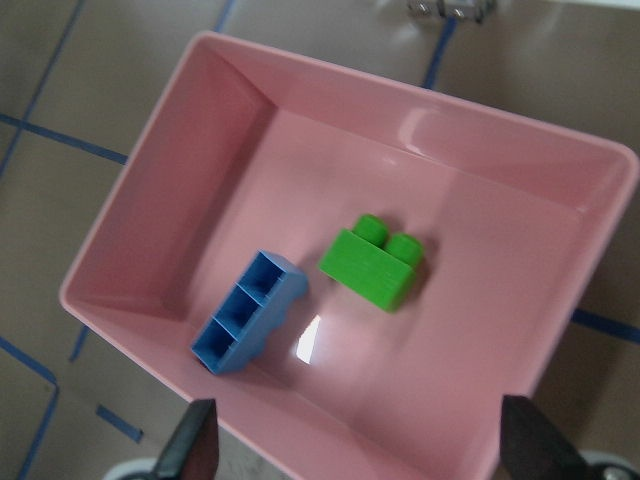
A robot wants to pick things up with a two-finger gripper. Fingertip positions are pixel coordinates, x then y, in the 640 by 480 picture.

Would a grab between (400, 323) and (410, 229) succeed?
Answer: Yes

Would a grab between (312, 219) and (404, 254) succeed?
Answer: No

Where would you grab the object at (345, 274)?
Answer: [[336, 294], [433, 244]]

